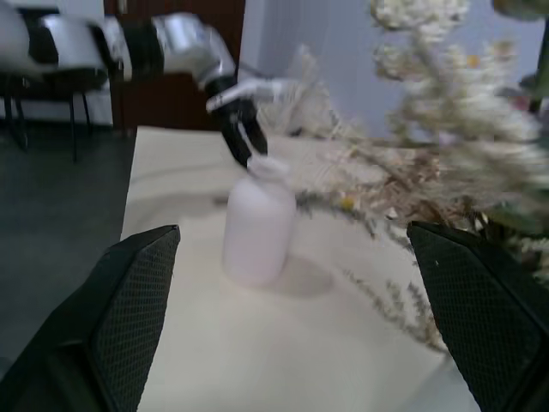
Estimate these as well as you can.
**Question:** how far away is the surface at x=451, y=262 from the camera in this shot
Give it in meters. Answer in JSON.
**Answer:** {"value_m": 0.081}

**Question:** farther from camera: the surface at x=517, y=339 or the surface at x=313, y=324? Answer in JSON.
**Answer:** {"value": "surface at x=313, y=324"}

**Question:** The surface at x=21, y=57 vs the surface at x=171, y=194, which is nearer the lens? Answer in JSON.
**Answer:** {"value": "surface at x=21, y=57"}

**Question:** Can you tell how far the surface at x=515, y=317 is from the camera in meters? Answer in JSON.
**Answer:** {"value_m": 0.061}

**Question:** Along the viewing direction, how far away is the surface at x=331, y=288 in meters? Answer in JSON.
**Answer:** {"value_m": 0.391}

